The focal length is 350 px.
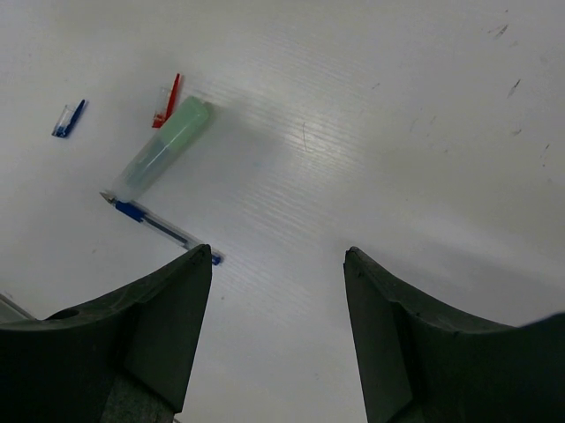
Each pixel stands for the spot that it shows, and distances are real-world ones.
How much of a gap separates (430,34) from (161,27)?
217 millimetres

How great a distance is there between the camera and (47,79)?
34.0 cm

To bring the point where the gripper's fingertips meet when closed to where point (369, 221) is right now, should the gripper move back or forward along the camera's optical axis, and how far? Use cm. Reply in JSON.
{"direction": "forward", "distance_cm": 10.6}

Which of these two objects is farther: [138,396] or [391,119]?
[391,119]

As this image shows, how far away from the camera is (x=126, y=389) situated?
0.246ft

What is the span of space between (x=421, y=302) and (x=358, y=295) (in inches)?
1.24

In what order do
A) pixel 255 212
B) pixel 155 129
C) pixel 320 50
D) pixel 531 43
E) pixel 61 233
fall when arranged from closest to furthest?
pixel 531 43 < pixel 320 50 < pixel 255 212 < pixel 155 129 < pixel 61 233

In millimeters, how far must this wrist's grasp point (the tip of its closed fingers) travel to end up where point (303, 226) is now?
123

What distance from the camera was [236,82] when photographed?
0.911 ft

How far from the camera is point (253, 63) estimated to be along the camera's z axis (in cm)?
27.2

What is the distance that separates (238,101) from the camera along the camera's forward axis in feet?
0.914

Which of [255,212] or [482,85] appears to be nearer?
[482,85]

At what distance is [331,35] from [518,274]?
0.210 meters

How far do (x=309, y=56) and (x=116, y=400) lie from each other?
0.810 feet

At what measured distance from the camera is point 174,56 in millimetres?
293

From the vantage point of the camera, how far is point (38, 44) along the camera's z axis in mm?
339

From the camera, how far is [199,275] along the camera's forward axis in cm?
12.9

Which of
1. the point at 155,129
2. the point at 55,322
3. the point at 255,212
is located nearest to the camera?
the point at 55,322

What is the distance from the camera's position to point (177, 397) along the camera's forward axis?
107 millimetres

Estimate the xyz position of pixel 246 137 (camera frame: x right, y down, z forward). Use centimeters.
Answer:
(-3.5, -5.7, 27.9)

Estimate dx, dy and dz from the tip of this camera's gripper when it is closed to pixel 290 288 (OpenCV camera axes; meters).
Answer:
(0.006, 0.045, 0.130)

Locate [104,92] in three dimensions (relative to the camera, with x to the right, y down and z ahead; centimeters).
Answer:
(-17.3, -10.9, 31.9)

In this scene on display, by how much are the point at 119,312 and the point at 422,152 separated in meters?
0.217

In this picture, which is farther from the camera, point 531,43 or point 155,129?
point 155,129

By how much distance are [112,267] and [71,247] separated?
0.056 m

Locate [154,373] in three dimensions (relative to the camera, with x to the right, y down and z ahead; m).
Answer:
(-0.035, 0.043, 0.089)

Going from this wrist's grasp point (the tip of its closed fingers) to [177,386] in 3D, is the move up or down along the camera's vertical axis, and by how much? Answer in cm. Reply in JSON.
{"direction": "down", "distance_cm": 3.6}
